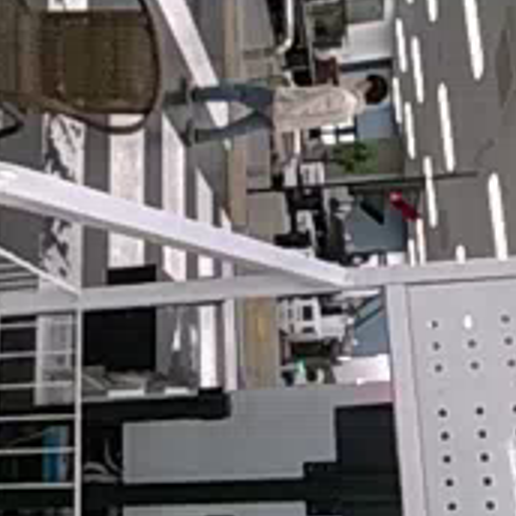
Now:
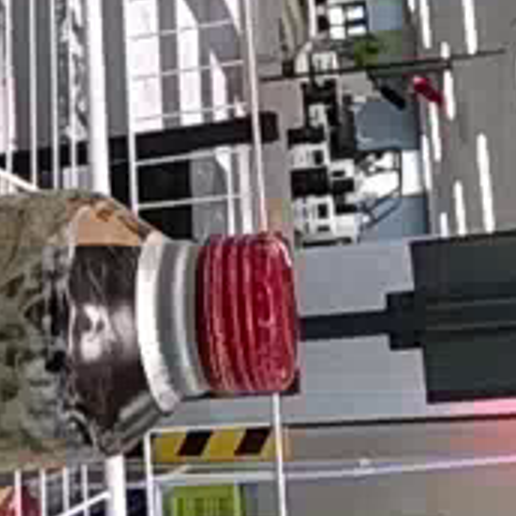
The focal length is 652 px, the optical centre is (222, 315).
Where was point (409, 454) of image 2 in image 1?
out of view
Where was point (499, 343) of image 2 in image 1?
hidden
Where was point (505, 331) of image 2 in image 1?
hidden
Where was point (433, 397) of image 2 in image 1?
out of view
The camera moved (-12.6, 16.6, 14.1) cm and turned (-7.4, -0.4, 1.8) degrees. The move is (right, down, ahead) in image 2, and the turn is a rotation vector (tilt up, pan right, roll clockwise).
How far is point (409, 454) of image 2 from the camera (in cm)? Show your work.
Match in image 1: out of view, so can't triangulate
Depth by eye ≈ 193.5 cm
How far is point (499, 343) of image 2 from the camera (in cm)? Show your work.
Match in image 1: hidden, so can't triangulate
Depth by eye ≈ 125.0 cm
